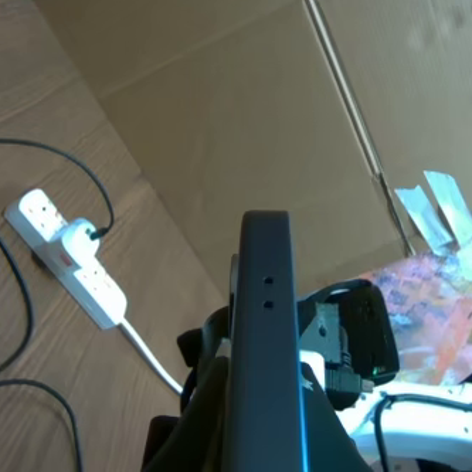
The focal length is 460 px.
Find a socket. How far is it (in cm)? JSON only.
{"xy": [55, 237], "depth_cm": 55.5}
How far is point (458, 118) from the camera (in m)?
0.907
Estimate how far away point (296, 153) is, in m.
0.933
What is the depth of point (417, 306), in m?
1.138
